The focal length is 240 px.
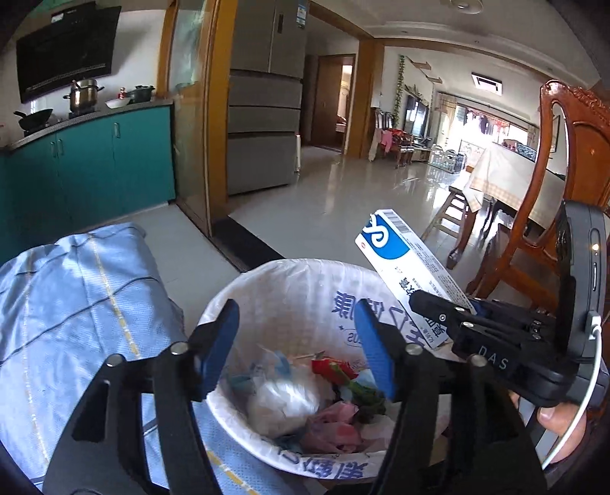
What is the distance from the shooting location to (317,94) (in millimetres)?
3950

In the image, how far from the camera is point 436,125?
4481mm

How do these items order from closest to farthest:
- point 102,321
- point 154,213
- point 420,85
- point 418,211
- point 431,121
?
point 102,321
point 154,213
point 418,211
point 420,85
point 431,121

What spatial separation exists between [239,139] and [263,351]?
160.0cm

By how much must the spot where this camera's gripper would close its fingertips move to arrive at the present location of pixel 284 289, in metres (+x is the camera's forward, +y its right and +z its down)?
(0.179, -0.015, 0.025)

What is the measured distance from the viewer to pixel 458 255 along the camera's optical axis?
1.23 metres

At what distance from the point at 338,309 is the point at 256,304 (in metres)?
0.13

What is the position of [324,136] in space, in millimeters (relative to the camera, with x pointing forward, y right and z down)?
(4494, 595, -2253)

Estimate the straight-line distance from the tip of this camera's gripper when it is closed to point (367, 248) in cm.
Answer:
11.4

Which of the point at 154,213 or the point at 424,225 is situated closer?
the point at 154,213

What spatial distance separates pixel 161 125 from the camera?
4.043 feet

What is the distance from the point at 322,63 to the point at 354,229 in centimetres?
406.9

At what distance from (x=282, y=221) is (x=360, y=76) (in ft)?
11.41

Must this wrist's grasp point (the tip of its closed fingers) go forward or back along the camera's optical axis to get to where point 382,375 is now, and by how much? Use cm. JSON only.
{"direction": "back", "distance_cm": 5.7}

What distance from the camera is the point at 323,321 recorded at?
34.5 cm

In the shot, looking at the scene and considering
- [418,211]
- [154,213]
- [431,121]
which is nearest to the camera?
[154,213]

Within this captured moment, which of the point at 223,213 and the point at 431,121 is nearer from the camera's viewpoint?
the point at 223,213

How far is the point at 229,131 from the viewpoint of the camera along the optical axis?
147.9cm

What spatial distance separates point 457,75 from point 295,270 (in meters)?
6.21

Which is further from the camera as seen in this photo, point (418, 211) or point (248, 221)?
point (418, 211)

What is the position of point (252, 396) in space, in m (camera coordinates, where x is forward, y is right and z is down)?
(0.213, -0.048, 0.165)

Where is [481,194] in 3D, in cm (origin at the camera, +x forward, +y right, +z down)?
(92.4, 97.2, -26.4)

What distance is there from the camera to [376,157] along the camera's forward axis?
3.77 metres

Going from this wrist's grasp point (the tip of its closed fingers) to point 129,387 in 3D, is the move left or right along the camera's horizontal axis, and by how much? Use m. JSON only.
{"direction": "left", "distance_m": 0.053}

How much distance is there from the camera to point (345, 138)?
3869mm

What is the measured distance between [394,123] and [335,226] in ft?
12.11

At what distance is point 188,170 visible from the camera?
1.25m
